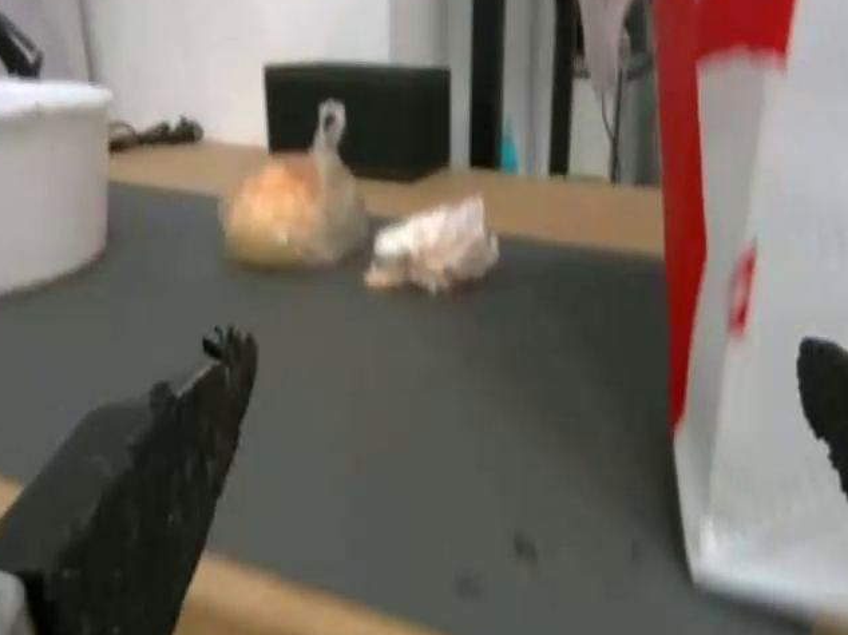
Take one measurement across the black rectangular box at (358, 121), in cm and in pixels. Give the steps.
Physical size ≈ 22.6 cm
Edge pixels: (268, 121), (450, 121)
Apparent size = 450 - 268 = 182 px
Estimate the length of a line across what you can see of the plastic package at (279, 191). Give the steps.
Physical size ≈ 9.9 cm
Edge pixels: (223, 203), (354, 176)
Apparent size = √((354 - 223)² + (203 - 176)²) = 134 px
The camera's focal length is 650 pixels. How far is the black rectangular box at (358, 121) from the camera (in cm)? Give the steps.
Distance = focal length · physical size / apparent size = 650 · 22.6 / 182 = 80.7 cm
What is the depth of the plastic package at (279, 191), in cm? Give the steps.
Distance = focal length · physical size / apparent size = 650 · 9.9 / 134 = 48.0 cm
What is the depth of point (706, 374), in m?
0.23
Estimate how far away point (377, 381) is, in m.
0.36
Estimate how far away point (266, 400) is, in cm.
33.8
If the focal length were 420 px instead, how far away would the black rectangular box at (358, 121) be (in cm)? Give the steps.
Distance = focal length · physical size / apparent size = 420 · 22.6 / 182 = 52.2 cm
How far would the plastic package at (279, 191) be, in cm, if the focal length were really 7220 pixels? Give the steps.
Distance = focal length · physical size / apparent size = 7220 · 9.9 / 134 = 533.4 cm
